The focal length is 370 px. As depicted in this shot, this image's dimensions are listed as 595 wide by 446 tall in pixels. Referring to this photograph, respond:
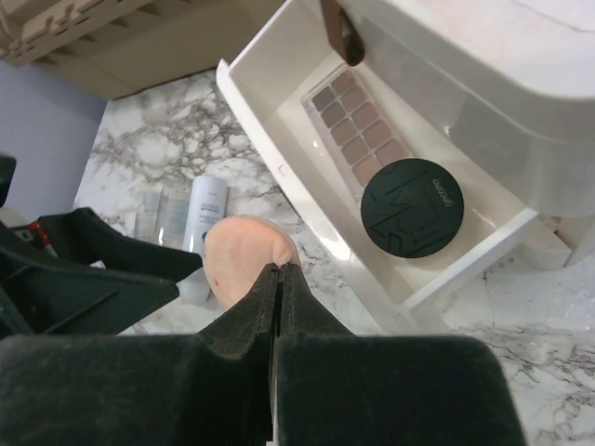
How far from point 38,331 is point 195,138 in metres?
0.382

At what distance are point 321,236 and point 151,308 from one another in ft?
0.389

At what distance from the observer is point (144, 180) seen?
58.6 centimetres

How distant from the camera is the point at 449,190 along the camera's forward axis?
215 mm

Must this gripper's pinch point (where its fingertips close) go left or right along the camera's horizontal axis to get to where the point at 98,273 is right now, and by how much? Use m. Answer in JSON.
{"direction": "left", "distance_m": 0.119}

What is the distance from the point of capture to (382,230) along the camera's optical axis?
229mm

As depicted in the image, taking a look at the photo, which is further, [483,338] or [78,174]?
[78,174]

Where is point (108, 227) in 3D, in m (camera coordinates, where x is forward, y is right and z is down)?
(0.324, -0.172, 0.001)

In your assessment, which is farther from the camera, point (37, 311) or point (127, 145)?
point (127, 145)

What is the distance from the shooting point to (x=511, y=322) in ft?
0.932

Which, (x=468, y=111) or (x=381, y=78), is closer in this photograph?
(x=468, y=111)

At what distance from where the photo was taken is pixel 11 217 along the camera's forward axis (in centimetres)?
26.4

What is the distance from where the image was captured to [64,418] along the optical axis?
0.030 meters

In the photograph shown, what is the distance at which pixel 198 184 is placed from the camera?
17.64 inches

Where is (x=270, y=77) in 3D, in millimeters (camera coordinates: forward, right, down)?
(317, -26, -129)

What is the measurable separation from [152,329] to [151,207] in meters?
0.167

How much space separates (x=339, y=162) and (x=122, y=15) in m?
0.336

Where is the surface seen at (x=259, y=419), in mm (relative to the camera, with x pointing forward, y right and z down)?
(66, -7, 35)

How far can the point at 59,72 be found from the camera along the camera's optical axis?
596mm

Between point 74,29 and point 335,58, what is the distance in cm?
35.7

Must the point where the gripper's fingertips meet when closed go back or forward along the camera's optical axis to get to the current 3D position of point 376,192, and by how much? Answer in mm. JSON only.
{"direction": "forward", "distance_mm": 83}

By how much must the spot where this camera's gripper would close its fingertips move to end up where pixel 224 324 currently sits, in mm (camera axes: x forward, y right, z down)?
(-63, -12, 4)

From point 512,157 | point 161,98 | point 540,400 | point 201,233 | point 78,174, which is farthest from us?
point 78,174

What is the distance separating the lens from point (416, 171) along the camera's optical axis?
0.225 meters

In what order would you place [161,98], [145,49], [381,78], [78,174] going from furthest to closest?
[78,174], [161,98], [145,49], [381,78]

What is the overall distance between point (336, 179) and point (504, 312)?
0.171 meters

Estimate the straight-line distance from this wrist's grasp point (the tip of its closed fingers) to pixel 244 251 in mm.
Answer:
19
